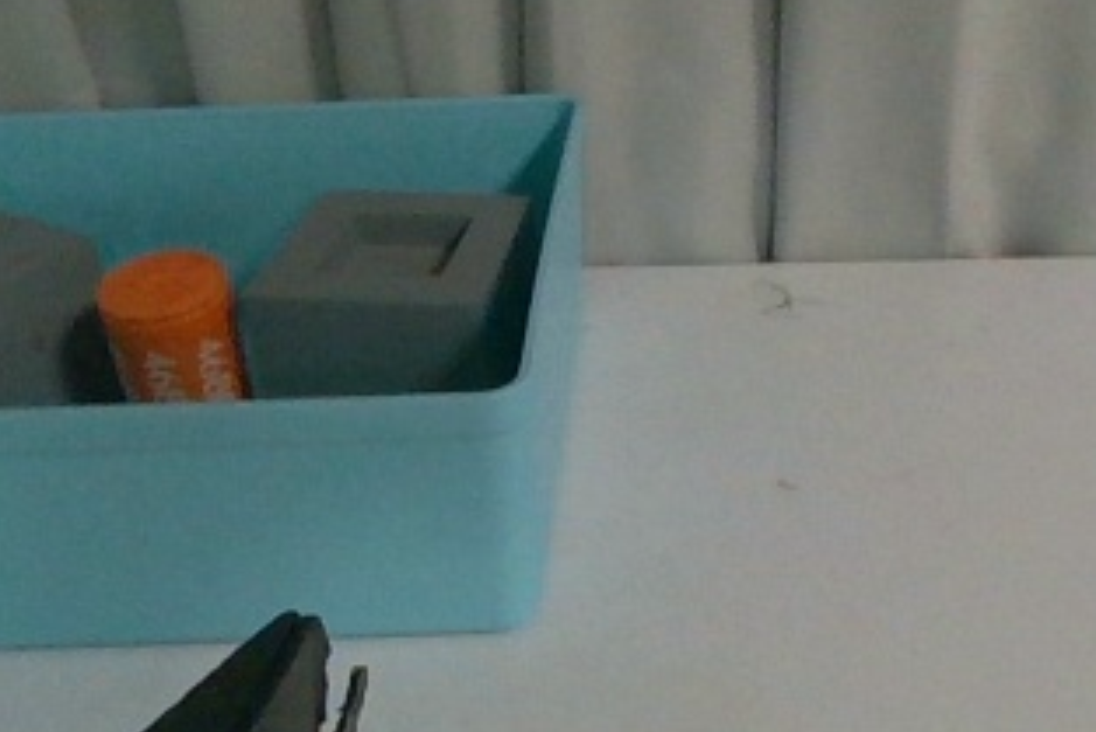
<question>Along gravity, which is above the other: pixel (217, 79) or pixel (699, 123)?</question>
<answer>Pixel (217, 79).</answer>
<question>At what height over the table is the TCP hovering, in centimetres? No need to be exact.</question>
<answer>27 centimeters.</answer>
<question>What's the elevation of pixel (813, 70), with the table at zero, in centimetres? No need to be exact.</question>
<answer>11 centimeters.</answer>
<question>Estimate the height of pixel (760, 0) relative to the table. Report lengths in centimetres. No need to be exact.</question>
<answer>14 centimeters.</answer>
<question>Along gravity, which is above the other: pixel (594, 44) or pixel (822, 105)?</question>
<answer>Pixel (594, 44).</answer>
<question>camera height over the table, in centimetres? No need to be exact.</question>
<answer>34 centimeters.</answer>
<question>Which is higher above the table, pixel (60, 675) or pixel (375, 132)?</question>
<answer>Pixel (375, 132).</answer>
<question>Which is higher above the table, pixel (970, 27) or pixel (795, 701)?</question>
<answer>Pixel (970, 27).</answer>
